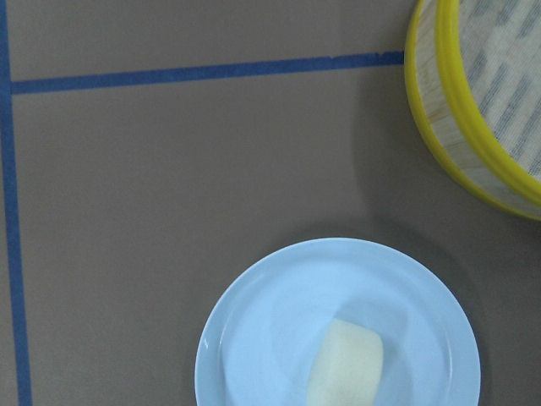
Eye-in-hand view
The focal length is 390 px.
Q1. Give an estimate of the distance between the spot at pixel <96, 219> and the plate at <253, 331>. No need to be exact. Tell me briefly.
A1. approx 13 cm

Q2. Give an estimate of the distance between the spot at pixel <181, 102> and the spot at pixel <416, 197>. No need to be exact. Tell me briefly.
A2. approx 18 cm

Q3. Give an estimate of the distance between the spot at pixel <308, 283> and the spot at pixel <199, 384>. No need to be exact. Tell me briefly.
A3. approx 10 cm

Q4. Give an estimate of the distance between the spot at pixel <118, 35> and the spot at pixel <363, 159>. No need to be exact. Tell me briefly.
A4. approx 19 cm

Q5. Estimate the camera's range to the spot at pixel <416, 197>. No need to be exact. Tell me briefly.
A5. Depth: 27 cm.

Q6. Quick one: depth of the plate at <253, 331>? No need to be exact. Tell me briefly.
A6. Maybe 27 cm.

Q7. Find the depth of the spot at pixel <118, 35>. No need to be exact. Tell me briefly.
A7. It's about 27 cm away.

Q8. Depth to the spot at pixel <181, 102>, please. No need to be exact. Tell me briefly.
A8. Maybe 27 cm.

